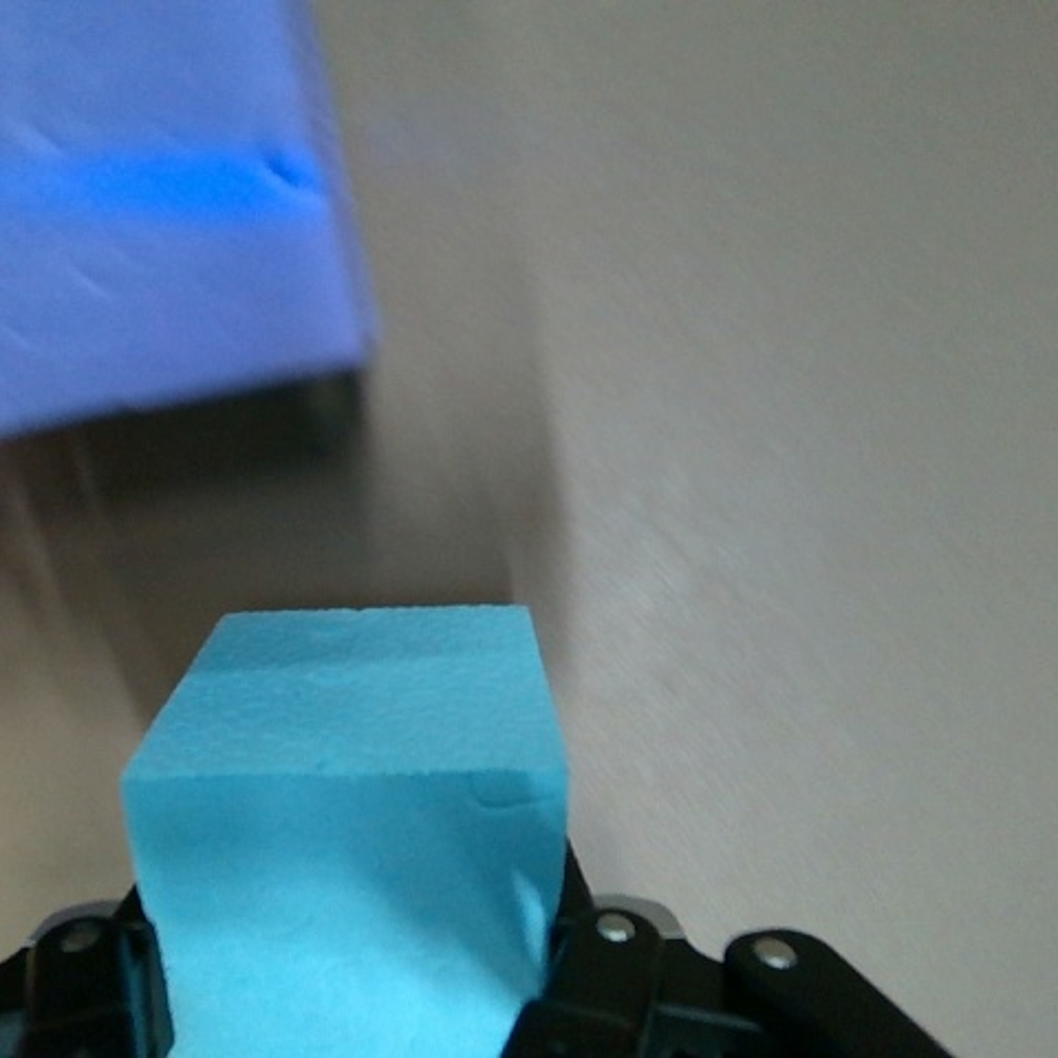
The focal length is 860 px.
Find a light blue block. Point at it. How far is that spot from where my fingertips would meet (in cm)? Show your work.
Where the fingertips would meet: at (372, 843), depth ≈ 16.4 cm
Light blue block: at (347, 776), depth ≈ 10.9 cm
Forward = object depth - fingertip depth = 10.9 - 16.4 = -5.5 cm
Right of the fingertips ≈ 0.0 cm
Down from the fingertips ≈ -2.8 cm
Total distance = √(forward² + right² + down²) = √((-5.5)² + 0.0² + (-2.8)²) = 6.2 cm
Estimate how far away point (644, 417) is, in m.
0.16
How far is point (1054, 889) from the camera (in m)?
0.20
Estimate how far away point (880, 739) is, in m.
0.18
